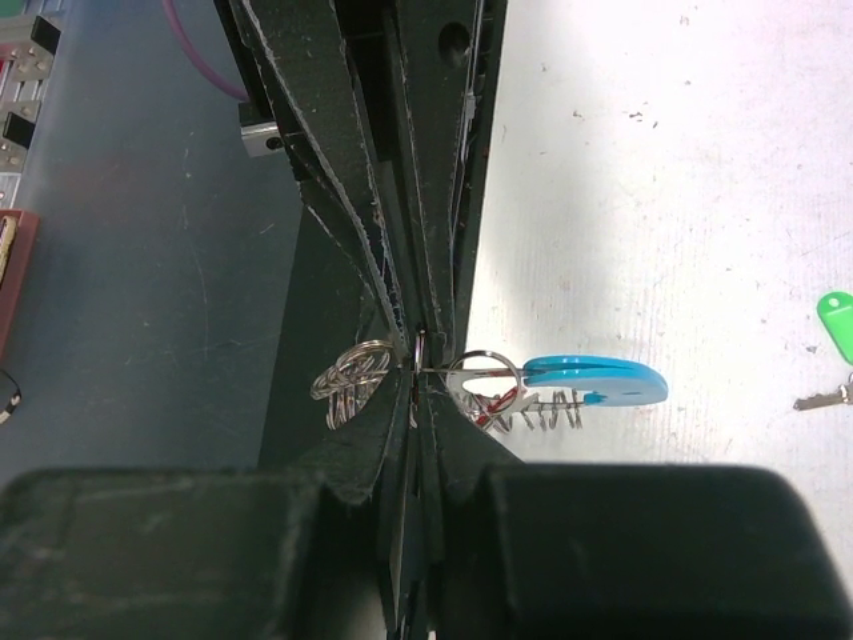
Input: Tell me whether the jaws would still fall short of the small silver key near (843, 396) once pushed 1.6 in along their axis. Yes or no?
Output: Yes
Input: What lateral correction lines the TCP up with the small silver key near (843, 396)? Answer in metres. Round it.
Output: Right by 0.26 m
